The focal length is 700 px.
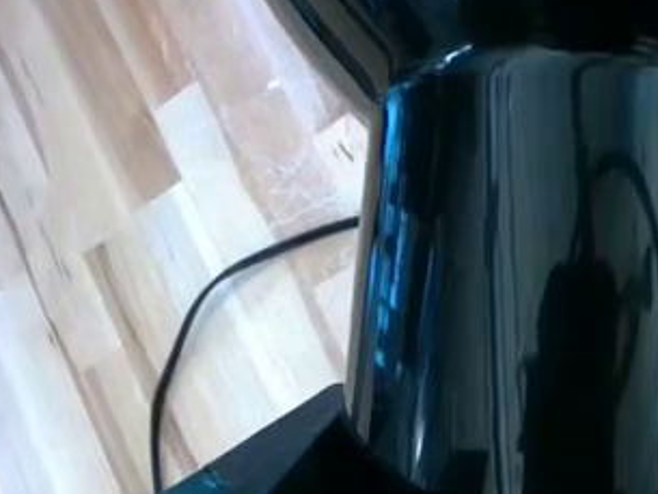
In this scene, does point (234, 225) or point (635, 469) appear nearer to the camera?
point (635, 469)

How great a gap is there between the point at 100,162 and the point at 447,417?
474mm

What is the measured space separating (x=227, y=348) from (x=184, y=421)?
55 mm

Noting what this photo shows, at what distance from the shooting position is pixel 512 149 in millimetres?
72

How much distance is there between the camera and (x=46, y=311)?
51.5cm

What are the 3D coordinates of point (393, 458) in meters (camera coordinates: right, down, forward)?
(0.007, 0.024, 0.077)

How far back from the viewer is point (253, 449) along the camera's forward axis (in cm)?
8.2

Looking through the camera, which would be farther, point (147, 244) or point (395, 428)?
point (147, 244)

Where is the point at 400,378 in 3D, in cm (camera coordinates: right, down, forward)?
(0.8, 1.5, 7.7)

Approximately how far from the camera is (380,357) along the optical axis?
0.080 meters

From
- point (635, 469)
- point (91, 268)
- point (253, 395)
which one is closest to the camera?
point (635, 469)

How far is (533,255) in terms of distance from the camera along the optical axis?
0.228ft

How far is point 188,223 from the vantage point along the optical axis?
1.562 feet

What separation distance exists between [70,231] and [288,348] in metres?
0.182

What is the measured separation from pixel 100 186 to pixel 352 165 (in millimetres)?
182

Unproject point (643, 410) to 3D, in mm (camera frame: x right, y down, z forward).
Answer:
(32, 17, 66)

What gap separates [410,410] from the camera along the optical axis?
0.076 metres

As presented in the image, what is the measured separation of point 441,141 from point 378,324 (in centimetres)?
2.2

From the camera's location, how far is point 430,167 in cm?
7.7

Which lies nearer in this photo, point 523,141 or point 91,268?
point 523,141

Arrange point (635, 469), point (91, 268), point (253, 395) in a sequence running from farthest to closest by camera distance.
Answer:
point (91, 268) → point (253, 395) → point (635, 469)

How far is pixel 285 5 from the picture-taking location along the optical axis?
87 millimetres
